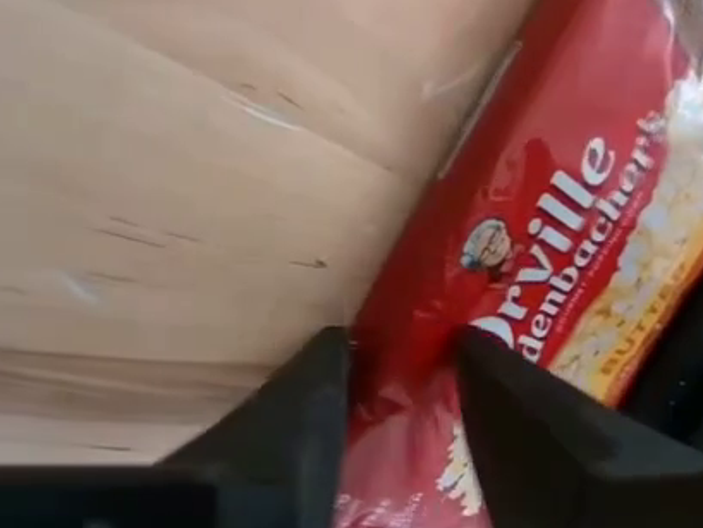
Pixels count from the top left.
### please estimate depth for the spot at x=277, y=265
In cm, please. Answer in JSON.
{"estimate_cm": 8.7}

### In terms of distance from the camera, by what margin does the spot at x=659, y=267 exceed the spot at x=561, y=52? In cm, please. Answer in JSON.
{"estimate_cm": 3.7}

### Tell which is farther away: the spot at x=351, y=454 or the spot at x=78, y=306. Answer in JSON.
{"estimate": "spot at x=351, y=454"}

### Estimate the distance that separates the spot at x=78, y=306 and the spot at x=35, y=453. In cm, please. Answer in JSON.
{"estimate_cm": 2.3}

